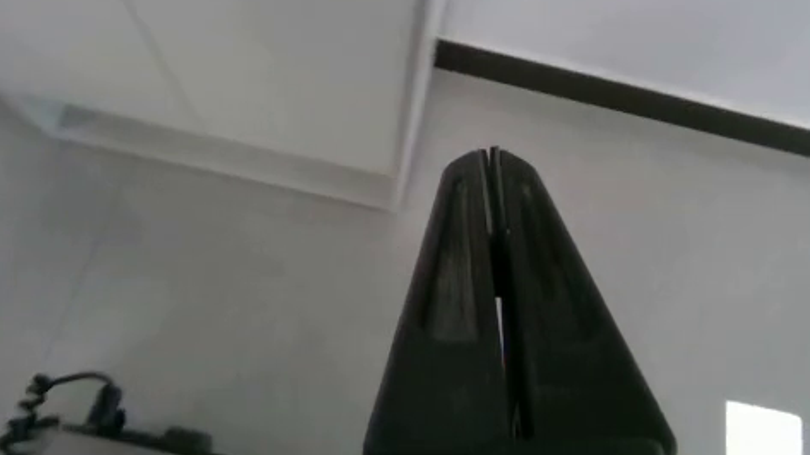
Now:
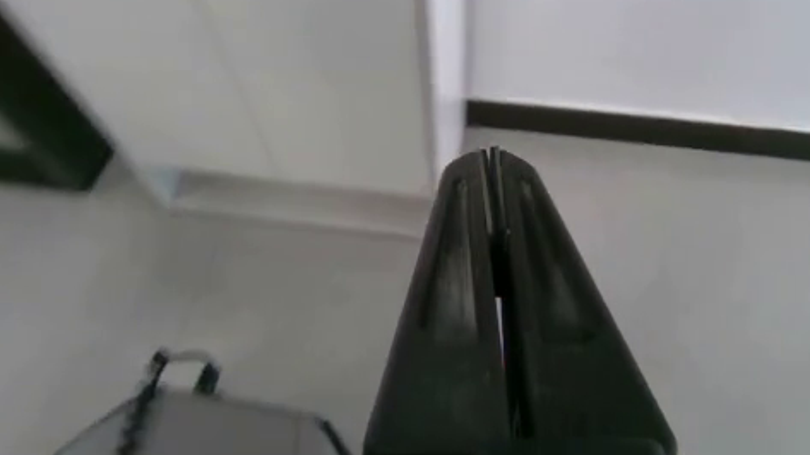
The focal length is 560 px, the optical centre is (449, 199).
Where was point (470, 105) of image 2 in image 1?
[437, 44]
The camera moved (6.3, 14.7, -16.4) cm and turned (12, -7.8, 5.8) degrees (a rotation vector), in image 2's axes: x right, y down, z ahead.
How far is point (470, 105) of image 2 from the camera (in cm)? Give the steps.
Match in image 1: (437, 44)
Lens distortion: small
Corrected for the turn = (437, 44) rotated by (-12, 7.8, -5.8) degrees = (503, 163)
Disparity in y = 163 − 105 = 58 px
Pixels from centre = 163 − 199 = -36 px
Depth = (focal length × move down − pixels from centre × move ahead) ÷ disparity = (560 × 14.7 − (-36) × (-16.4)) ÷ 58 = (8232 − 590.4) ÷ 58 = 7641.6 ÷ 58 = 131.8 cm
